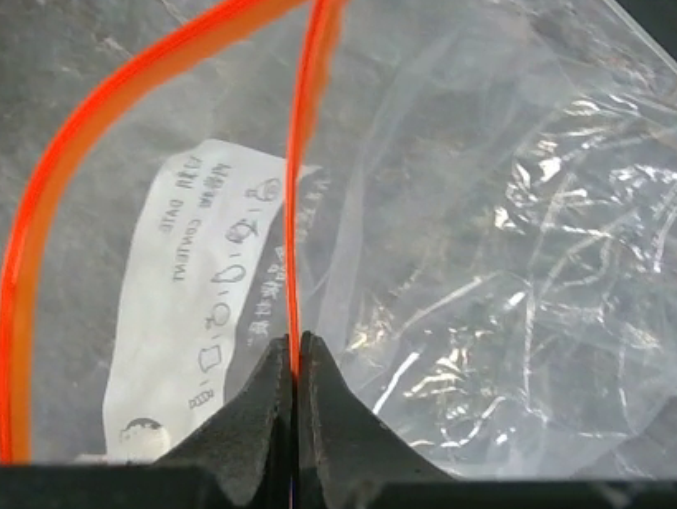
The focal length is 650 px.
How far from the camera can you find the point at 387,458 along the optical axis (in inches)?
3.29

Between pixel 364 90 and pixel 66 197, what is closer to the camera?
pixel 364 90

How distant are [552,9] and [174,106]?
19.7 cm

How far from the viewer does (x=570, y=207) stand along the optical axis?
27.5 cm

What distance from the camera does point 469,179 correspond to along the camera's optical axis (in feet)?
0.953

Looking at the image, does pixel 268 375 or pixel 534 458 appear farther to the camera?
pixel 534 458

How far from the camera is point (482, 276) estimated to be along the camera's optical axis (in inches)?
12.07

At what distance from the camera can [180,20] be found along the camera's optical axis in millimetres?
326

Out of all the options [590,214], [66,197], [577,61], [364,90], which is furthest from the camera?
[66,197]

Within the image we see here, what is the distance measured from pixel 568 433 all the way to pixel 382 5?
0.717ft

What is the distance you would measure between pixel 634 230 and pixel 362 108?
0.417 feet

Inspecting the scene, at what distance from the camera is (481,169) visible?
0.939 feet

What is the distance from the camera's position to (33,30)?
374mm

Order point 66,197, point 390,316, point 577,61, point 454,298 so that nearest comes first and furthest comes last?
point 577,61, point 454,298, point 390,316, point 66,197

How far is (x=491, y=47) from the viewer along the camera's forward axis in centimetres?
26.4

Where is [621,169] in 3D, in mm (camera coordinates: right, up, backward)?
(111, 33, -260)

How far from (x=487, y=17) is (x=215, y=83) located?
0.464 ft

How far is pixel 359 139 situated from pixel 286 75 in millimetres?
47

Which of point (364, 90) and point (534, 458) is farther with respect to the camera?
point (534, 458)

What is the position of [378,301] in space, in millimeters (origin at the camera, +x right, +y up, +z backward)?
(21, -25, -340)

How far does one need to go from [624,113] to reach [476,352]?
0.132m

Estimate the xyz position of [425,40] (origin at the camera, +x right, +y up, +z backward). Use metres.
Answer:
(0.036, 0.089, -0.274)

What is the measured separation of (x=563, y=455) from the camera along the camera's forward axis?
12.82 inches
